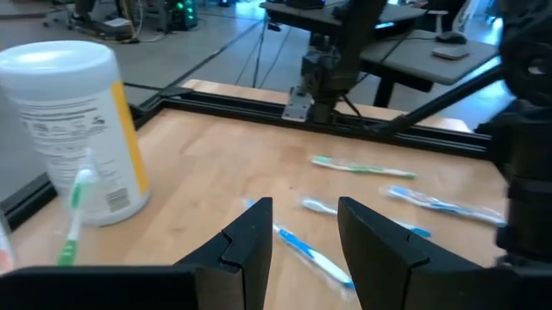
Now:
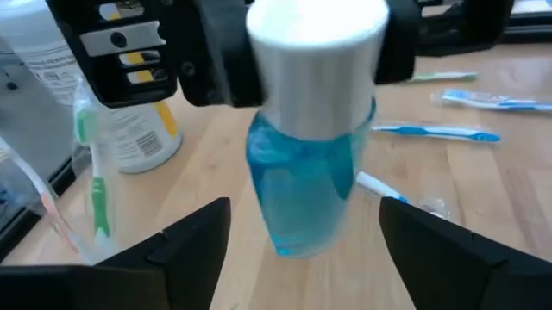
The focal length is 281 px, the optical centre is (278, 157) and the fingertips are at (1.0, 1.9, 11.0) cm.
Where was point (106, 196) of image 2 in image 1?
[75, 259]
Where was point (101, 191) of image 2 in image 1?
[71, 254]
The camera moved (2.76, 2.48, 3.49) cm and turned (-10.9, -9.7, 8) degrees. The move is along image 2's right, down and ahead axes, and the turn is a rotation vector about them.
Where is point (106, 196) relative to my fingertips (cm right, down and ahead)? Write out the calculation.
In image 1: (75, 259)
Lens distortion: small
Corrected for the turn = (75, 259) rotated by (10.9, 9.7, -8) degrees = (158, 215)
Disparity in x = 158 - 106 = 52 px
Pixels from centre = 158 - 278 = -120 px
Depth = (focal length × move right - pixels from centre × move ahead) / disparity = (281 × 2.76 - (-120) × 3.49) / 52 = (775.56 - (-418.8)) / 52 = 1194.36 / 52 = 23.0 cm
Right of the camera ≈ -14.2 cm
Down from the camera ≈ 3.3 cm
From the fingertips = (right, down, depth) - fingertips = (-14.2, 3.3, 23.0) - (1.0, 1.9, 11.0) = (-15.2, 1.4, 12.0) cm
Between the fingers? no
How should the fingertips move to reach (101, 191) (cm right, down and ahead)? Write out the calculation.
In image 1: (71, 254)
Lens distortion: small
Corrected for the turn = (71, 254) rotated by (10.9, 9.7, -8) degrees = (154, 212)
Disparity in x = 154 - 101 = 53 px
Pixels from centre = 154 - 278 = -124 px
Depth = (focal length × move right - pixels from centre × move ahead) / disparity = (281 × 2.76 - (-124) × 3.49) / 53 = (775.56 - (-432.76)) / 53 = 1208.32 / 53 = 22.8 cm
Right of the camera ≈ -14.6 cm
Down from the camera ≈ 2.8 cm
From the fingertips = (right, down, depth) - fingertips = (-14.6, 2.8, 22.8) - (1.0, 1.9, 11.0) = (-15.6, 0.9, 11.8) cm
Between the fingers? no
